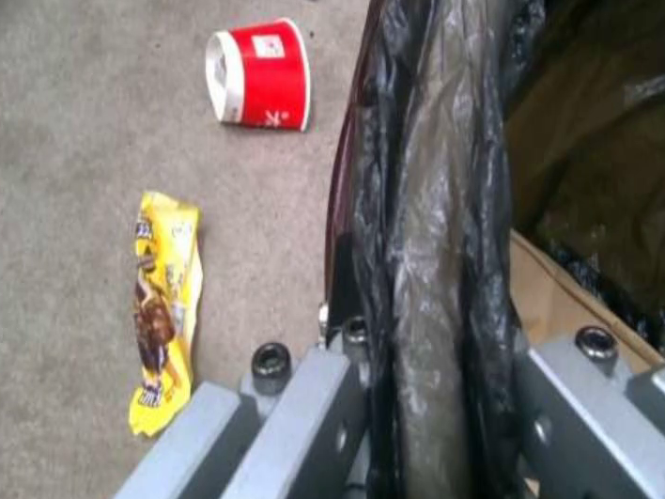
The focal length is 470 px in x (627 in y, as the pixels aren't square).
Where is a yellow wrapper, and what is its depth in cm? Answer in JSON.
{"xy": [162, 304], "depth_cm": 44.6}
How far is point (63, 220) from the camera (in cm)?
51.6
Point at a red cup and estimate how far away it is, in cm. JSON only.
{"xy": [261, 75], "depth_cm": 57.9}
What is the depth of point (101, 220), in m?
0.524
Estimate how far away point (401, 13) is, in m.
0.126
